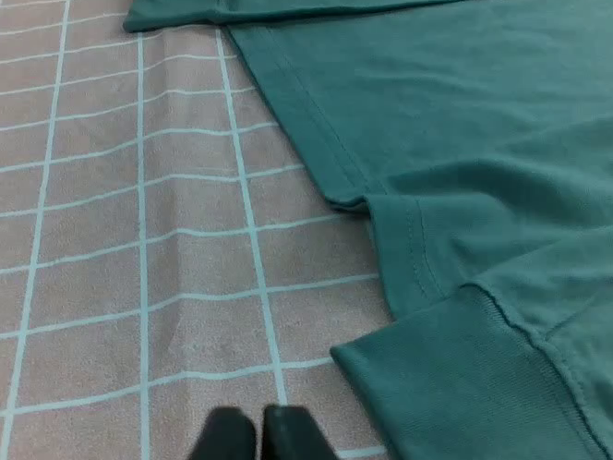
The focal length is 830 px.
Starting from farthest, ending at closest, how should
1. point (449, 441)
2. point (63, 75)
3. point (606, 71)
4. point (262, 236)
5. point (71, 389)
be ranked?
point (63, 75) > point (606, 71) > point (262, 236) > point (71, 389) > point (449, 441)

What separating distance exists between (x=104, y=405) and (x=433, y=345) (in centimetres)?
11.5

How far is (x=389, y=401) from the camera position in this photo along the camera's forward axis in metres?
0.272

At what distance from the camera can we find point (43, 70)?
1.573 ft

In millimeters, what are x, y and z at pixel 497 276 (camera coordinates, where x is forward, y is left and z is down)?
(315, -70, 17)

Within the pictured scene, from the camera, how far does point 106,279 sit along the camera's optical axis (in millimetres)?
334

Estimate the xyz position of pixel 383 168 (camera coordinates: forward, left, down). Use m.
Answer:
(0.376, -0.034, -0.027)

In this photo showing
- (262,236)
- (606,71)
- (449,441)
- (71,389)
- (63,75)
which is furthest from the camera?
(63,75)

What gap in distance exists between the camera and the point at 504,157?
37.1cm

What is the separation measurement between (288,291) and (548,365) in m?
0.097

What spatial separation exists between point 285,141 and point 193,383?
0.494 feet

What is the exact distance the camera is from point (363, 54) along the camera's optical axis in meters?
0.456

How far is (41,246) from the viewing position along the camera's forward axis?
35.4 centimetres

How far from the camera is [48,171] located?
398 mm

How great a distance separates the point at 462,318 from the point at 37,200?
203 millimetres

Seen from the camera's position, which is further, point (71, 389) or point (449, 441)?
point (71, 389)

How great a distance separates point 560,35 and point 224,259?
0.761ft

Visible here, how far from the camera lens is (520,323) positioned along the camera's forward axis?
0.294 m

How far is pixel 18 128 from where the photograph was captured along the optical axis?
0.431m

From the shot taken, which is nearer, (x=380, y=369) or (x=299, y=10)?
(x=380, y=369)

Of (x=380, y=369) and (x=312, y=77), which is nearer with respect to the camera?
(x=380, y=369)

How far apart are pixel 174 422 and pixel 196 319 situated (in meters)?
0.048

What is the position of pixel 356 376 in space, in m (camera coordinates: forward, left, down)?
(0.282, -0.017, 0.049)
